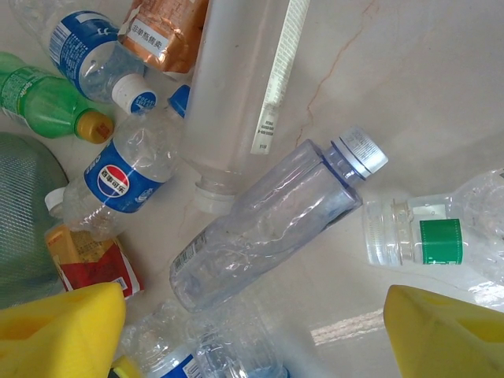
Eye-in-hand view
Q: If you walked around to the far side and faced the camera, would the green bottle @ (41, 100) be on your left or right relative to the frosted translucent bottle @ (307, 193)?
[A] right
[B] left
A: A
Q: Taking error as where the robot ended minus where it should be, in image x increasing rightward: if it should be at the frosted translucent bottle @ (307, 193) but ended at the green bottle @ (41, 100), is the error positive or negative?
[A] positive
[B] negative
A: B
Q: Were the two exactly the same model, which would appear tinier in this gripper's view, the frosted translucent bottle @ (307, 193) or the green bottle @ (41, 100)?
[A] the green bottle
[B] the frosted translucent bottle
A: A
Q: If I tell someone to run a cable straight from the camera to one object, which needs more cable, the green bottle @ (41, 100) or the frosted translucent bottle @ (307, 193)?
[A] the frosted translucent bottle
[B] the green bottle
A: B
